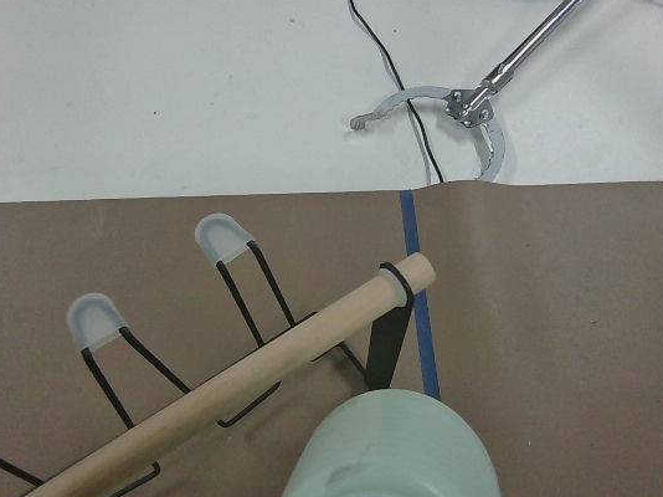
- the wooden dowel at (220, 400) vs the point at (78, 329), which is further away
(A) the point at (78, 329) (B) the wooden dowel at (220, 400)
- A
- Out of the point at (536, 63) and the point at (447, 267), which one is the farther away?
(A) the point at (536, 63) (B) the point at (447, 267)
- A
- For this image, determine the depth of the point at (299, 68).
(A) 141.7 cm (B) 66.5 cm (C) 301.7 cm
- B
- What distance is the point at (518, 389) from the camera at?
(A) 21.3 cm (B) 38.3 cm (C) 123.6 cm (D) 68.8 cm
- B
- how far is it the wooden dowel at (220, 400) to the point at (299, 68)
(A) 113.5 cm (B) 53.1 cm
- B
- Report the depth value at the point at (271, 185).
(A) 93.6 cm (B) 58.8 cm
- B
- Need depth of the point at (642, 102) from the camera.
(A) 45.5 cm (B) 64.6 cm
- B
